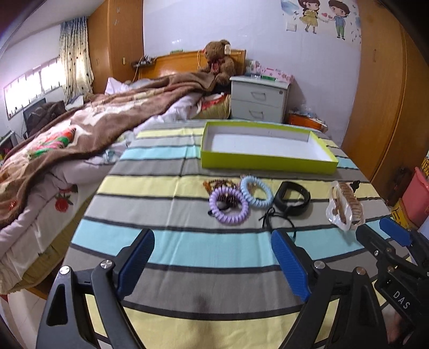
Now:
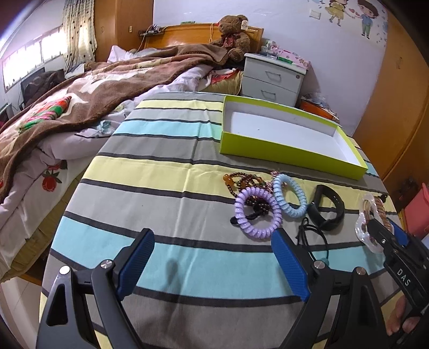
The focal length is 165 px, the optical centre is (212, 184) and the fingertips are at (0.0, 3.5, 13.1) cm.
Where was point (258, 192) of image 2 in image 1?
[228, 190]
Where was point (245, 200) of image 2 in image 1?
[217, 197]
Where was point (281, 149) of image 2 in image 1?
[254, 158]
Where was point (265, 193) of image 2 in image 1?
[234, 192]
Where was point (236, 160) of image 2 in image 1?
[214, 171]
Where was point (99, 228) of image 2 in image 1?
[111, 224]
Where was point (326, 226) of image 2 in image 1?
[291, 212]
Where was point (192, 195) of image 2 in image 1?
[180, 198]
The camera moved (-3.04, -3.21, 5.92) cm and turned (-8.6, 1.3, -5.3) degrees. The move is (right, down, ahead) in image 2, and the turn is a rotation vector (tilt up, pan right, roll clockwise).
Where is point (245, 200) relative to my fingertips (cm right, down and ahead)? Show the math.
In image 1: (217, 197)
Lens distortion: small
Without the rotation = (217, 197) rotated by (8.6, -1.3, 5.3) degrees = (213, 172)
Parallax in x = 213 − 245 = -32 px
Pixels from centre = 213 − 212 = 1 px
Depth = (focal length × move right − pixels from centre × move ahead) / parallax = (165 × (-3.04) − 1 × 5.92) / (-32) = (-501.6 − 5.92) / (-32) = -507.52 / (-32) = 15.9 cm
Right of the camera = (x − centre x) × depth / focal length = (245 − 212) × 15.9 / 165 = 3.2 cm
Down from the camera = (y − centre y) × depth / focal length = (200 − 184) × 15.9 / 165 = 1.5 cm
From the fingertips = (right, down, depth) − fingertips = (3.2, 1.5, 15.9) − (0.0, 3.5, 13.1) = (3.2, -2.0, 2.8) cm
Between the fingers? no
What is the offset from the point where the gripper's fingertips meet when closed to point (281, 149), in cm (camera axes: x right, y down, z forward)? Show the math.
In image 1: (254, 158)
Lens distortion: too large to triangulate
Estimated depth ≈ 20.3 cm
Right of the camera ≈ 9.2 cm
Down from the camera ≈ -4.6 cm
From the fingertips = (right, down, depth) − fingertips = (9.2, -4.6, 20.3) − (0.0, 3.5, 13.1) = (9.2, -8.1, 7.2) cm
Between the fingers? no
